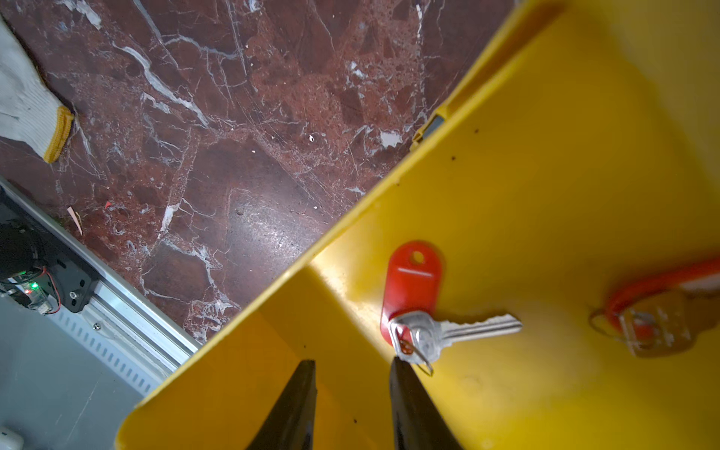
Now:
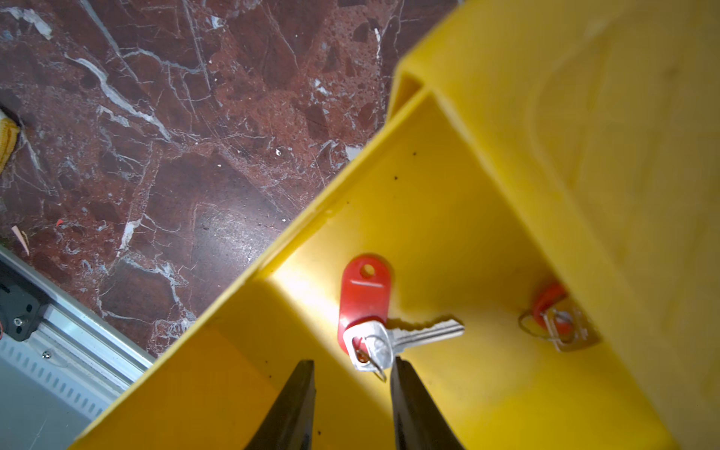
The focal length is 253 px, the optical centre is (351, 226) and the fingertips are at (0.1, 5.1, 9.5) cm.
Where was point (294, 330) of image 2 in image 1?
[335, 317]
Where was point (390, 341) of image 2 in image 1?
[436, 333]
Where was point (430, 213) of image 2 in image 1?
[491, 198]
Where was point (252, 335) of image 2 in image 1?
[294, 319]
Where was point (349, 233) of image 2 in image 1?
[399, 218]
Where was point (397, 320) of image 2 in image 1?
[446, 311]
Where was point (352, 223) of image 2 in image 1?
[403, 208]
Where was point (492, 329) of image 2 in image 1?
[555, 327]
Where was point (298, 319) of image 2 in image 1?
[340, 306]
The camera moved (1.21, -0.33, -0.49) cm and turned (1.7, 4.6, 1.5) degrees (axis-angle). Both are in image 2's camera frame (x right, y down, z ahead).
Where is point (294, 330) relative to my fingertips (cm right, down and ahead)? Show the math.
In image 1: (335, 317)
Lens distortion: small
Without the rotation = (335, 317) rotated by (-1.7, -4.6, -1.5) degrees = (317, 327)
Parallax in x = 317 − 294 = 23 px
Pixels from centre = 317 − 351 = -34 px
Depth = (focal length × move right − pixels from centre × move ahead) / parallax = (253 × 1.21 − (-34) × (-0.49)) / 23 = (306.13 − 16.66) / 23 = 289.47 / 23 = 12.6 cm
Right of the camera ≈ -2.8 cm
Down from the camera ≈ 4.8 cm
Offset = (right, down, depth) − fingertips = (-2.8, 4.8, 12.6) − (0.1, 5.1, 9.5) = (-2.9, -0.3, 3.1) cm
Is that point where the fingertips would close? no
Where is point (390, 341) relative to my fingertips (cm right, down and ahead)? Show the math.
In image 1: (436, 333)
Lens distortion: small
Without the rotation = (436, 333) rotated by (-1.7, -4.6, -1.5) degrees = (418, 337)
Parallax in x = 418 − 390 = 28 px
Pixels from centre = 418 − 351 = 67 px
Depth = (focal length × move right − pixels from centre × move ahead) / parallax = (253 × 1.21 − 67 × (-0.49)) / 28 = (306.13 − (-32.83)) / 28 = 338.96 / 28 = 12.1 cm
Right of the camera ≈ 1.8 cm
Down from the camera ≈ 5.1 cm
Offset = (right, down, depth) − fingertips = (1.8, 5.1, 12.1) − (0.1, 5.1, 9.5) = (1.7, 0.0, 2.6) cm
Is that point where the fingertips would close? no
